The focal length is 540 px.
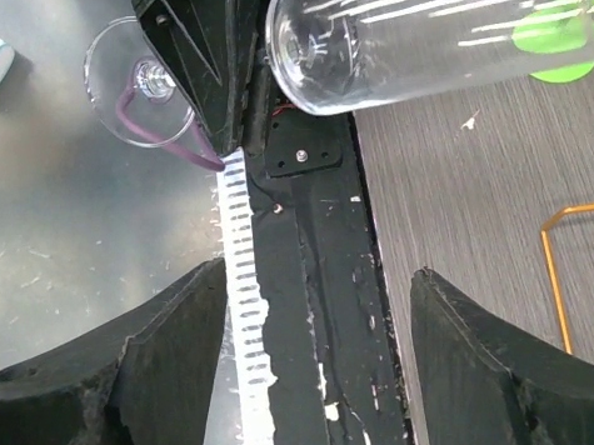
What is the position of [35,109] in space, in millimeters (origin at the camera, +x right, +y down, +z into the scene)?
(-273, -119, 577)

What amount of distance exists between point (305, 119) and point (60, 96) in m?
0.270

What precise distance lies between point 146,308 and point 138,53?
21.2cm

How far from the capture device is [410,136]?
481 mm

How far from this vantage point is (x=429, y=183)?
1.522 ft

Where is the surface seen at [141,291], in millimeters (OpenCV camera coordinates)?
(-137, 62, 490)

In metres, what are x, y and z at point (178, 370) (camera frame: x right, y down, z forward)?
(-0.023, 0.028, 0.105)

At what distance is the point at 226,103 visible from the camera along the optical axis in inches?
10.11

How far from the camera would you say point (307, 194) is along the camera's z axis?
48.4cm

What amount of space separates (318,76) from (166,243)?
328 mm

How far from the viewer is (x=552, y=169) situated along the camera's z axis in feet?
1.458

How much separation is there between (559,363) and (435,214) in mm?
384

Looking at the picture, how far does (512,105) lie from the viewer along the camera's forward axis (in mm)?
468

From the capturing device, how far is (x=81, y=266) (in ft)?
1.673

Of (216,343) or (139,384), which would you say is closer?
(139,384)

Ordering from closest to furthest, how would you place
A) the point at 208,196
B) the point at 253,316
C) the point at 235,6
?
1. the point at 235,6
2. the point at 253,316
3. the point at 208,196

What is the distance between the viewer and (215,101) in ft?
0.858

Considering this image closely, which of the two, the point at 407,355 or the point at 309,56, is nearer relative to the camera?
the point at 309,56

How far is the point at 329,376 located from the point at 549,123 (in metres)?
0.286

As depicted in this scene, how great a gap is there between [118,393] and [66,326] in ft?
1.518

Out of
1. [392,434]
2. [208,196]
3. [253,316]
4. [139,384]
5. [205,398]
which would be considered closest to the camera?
[139,384]

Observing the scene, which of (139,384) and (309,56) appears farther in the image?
(309,56)

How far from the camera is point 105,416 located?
7.2cm
